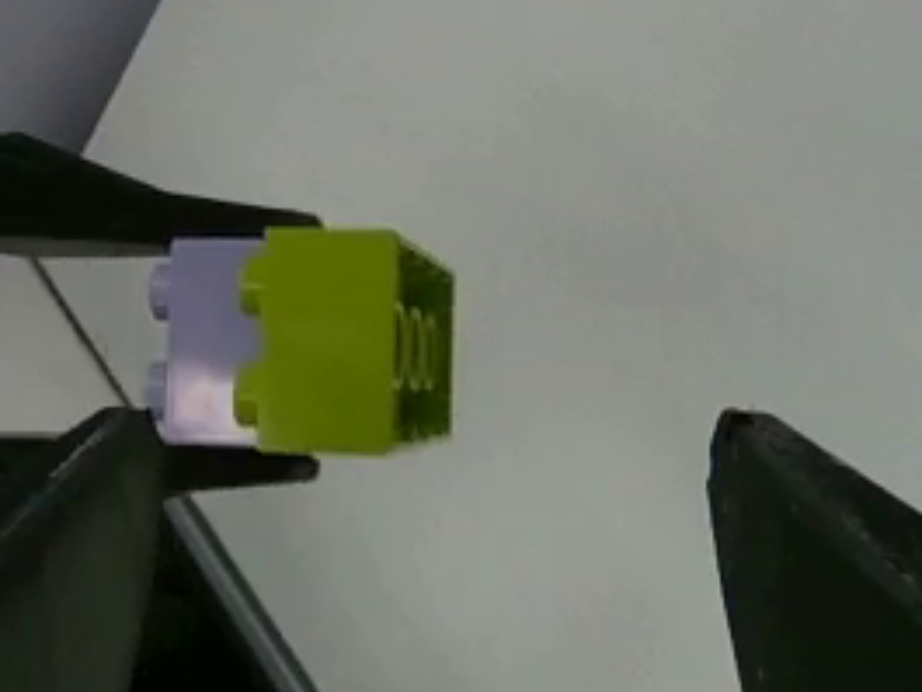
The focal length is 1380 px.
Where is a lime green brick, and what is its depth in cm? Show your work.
Position in the image: (353, 304)
Opposite edges: (344, 231), (344, 450)
Size in pixels = 450 − 231 = 219 px
True size ≈ 3.1 cm
Depth = focal length × true size ÷ size in pixels = 1380 × 3.1 ÷ 219 = 19.5 cm
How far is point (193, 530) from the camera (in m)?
0.61
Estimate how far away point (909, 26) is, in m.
0.42
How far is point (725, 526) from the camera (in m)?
0.14
